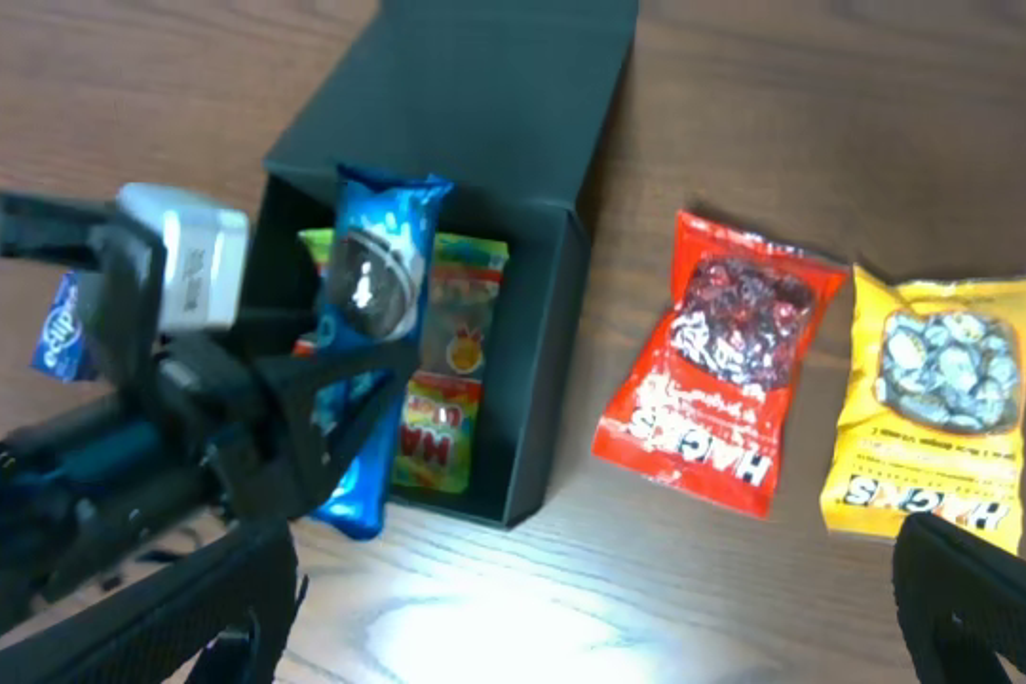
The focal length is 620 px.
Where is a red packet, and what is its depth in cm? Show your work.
Position in the image: (694, 417)
Edges: (676, 486), (765, 240)
Apparent size = √((765 - 676)² + (486 - 240)²) = 262 px
True size ≈ 16.2 cm
Distance from the camera = focal length × true size / apparent size = 620 × 16.2 / 262 = 38.3 cm
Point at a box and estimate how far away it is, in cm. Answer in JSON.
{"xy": [466, 92], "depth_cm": 40.9}
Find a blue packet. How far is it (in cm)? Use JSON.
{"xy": [373, 301], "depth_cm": 27.0}
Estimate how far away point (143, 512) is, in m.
0.21
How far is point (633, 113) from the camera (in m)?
0.43
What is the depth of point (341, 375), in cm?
24.7
